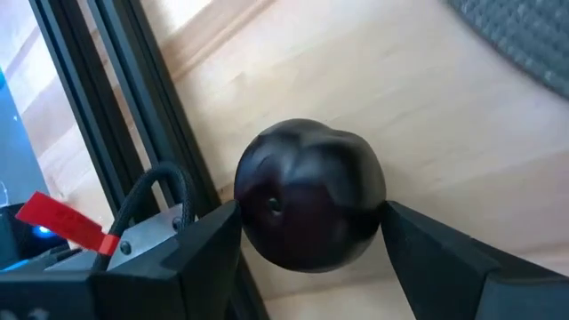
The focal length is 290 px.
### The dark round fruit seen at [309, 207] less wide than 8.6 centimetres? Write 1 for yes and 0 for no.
1

